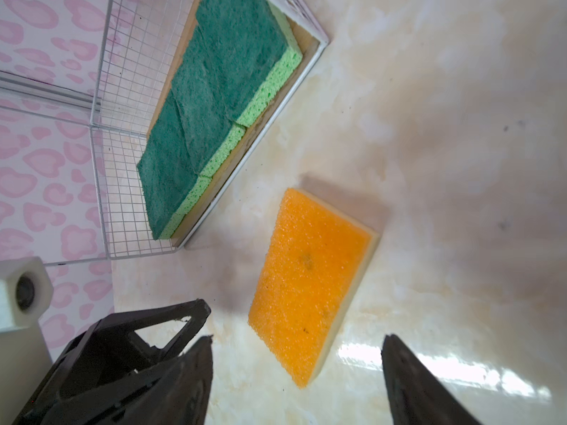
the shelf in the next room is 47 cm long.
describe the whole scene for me a glossy cream-colored marbled surface fills most of the view, with an orange sponge resting on it between dark gripper parts. at the upper left, a white wire basket holds sponges with dark green tops and light green sides. behind it is a pink background covered in hearts.
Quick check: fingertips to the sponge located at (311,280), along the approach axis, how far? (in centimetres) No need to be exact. 6 cm.
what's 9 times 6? it's 54
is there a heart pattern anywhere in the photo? yes, there are pink hearts on the background at the left.
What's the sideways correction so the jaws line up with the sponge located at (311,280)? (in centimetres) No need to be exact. 1 cm right.
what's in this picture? an orange sponge lies on a shiny, pale marbled surface near a white wire basket holding green sponges, with black gripper parts at the edge.
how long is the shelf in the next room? the shelf is 47 cm long.
